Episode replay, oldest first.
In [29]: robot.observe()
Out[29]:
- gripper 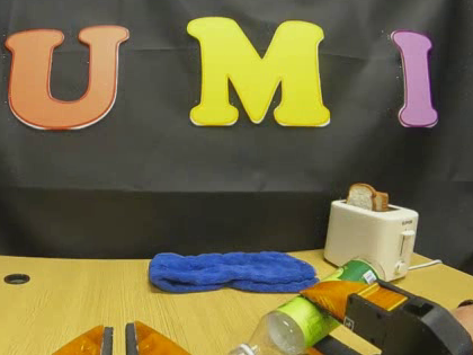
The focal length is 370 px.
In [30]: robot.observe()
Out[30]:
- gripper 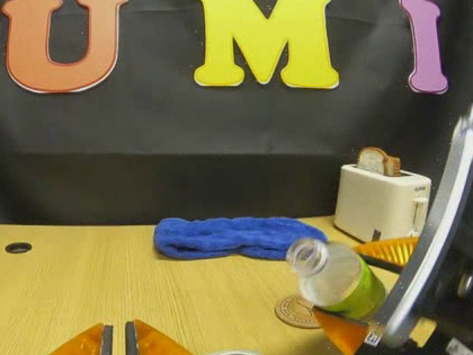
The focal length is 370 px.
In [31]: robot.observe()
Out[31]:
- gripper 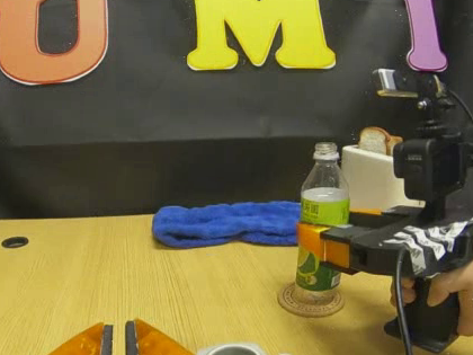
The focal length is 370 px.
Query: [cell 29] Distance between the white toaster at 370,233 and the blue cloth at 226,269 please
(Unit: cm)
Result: 30 centimetres.
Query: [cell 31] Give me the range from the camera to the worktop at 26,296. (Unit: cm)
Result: 39 centimetres.
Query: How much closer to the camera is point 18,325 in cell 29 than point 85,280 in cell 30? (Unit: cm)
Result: 8 centimetres.
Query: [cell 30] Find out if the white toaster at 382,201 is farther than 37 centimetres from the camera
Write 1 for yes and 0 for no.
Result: 1
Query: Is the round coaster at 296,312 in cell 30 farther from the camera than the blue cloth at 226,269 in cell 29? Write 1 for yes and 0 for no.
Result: 0
